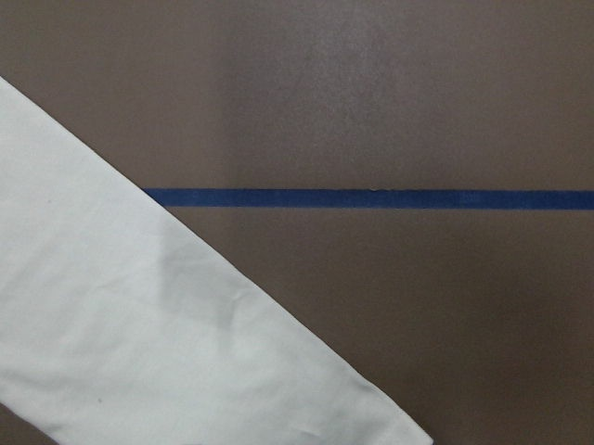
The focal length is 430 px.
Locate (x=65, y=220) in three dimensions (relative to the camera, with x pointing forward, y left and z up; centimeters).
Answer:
(22.5, 12.2, 0.0)

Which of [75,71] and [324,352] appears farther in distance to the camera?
[75,71]

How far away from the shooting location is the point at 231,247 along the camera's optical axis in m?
0.222

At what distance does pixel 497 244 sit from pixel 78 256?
213 mm

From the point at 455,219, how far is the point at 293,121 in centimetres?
9.7

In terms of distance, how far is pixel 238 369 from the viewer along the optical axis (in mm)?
212

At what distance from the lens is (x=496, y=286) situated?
21.1 centimetres

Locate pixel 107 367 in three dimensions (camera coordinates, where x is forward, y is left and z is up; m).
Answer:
(0.215, 0.096, -0.074)

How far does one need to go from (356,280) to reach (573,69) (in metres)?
0.157

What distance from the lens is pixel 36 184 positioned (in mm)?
228

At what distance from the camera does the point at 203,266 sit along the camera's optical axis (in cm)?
22.0

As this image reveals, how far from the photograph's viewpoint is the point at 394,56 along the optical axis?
0.225 metres

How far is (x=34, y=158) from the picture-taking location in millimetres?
230

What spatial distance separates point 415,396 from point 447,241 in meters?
0.077

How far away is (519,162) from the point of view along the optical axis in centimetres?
21.6

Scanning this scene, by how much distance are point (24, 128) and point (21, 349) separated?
0.117 meters

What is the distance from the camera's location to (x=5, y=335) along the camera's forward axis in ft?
0.720

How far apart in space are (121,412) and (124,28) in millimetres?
206

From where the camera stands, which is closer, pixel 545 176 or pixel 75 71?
pixel 545 176

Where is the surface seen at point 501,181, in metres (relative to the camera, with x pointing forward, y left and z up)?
(0.215, -0.102, 0.020)
